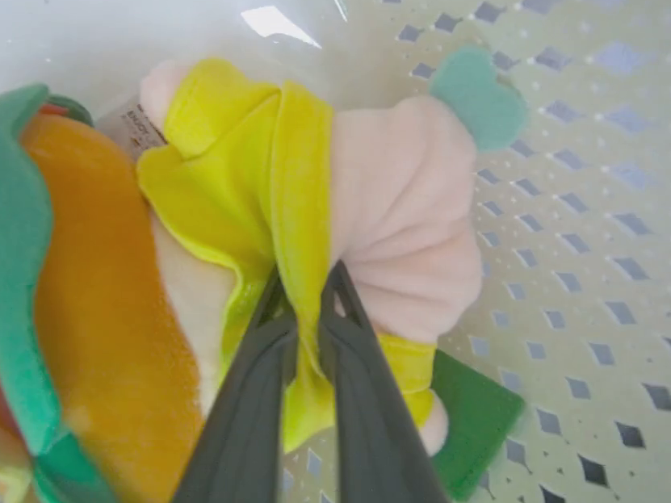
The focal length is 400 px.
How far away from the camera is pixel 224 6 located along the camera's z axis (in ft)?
0.45

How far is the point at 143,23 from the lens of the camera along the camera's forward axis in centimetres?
13.3

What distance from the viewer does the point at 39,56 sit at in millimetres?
129

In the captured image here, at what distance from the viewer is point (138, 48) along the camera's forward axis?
5.35 inches
